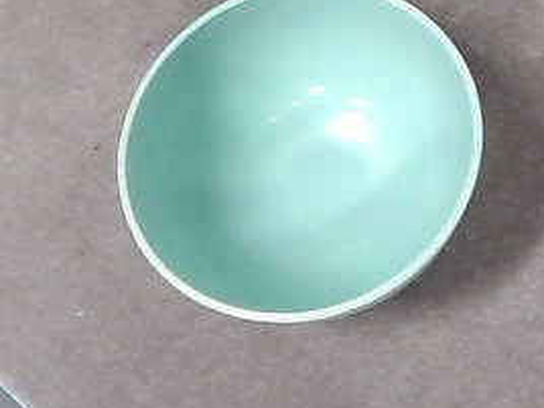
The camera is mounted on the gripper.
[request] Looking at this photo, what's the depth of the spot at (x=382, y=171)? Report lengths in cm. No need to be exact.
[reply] It's about 35 cm away.
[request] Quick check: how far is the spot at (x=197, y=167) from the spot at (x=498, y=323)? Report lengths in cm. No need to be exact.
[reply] Approximately 12 cm.
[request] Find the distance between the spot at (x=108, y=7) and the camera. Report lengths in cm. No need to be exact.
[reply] Looks like 40 cm.
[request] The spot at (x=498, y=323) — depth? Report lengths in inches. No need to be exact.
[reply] Around 13 in.
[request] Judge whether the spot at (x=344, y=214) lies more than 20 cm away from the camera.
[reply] yep
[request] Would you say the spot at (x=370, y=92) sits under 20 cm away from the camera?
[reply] nope
